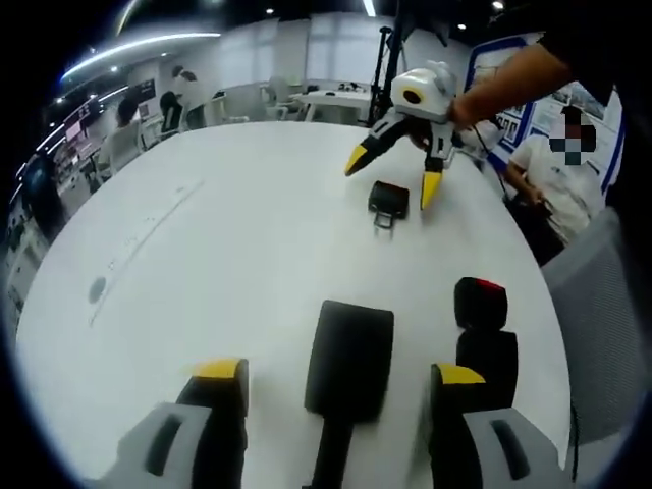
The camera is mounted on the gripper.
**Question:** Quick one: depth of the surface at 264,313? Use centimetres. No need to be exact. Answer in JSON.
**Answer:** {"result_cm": 17}

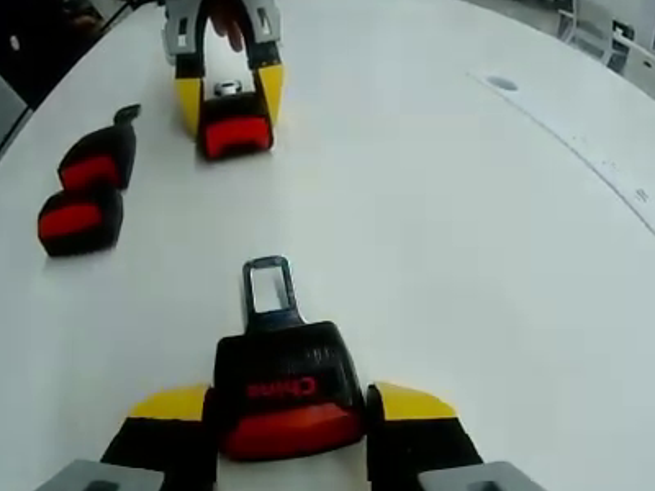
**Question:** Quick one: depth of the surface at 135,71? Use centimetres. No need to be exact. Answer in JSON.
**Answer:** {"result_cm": 41}

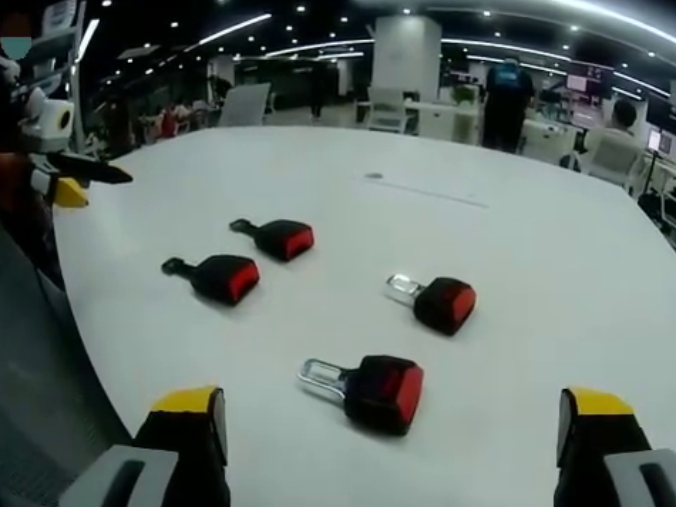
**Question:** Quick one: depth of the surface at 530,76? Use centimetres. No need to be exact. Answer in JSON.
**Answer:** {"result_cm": 202}

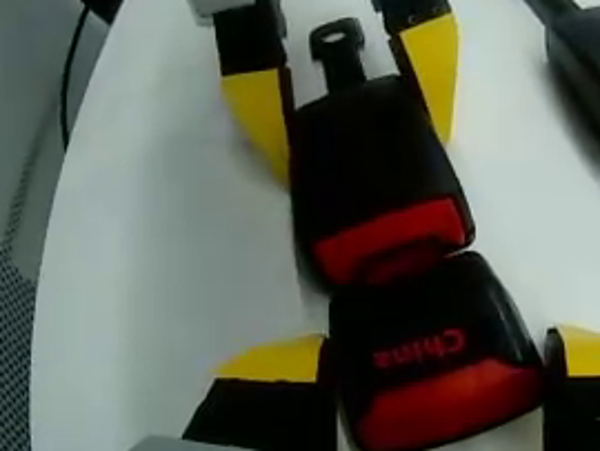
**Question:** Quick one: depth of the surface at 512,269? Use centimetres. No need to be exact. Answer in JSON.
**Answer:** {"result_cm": 13}

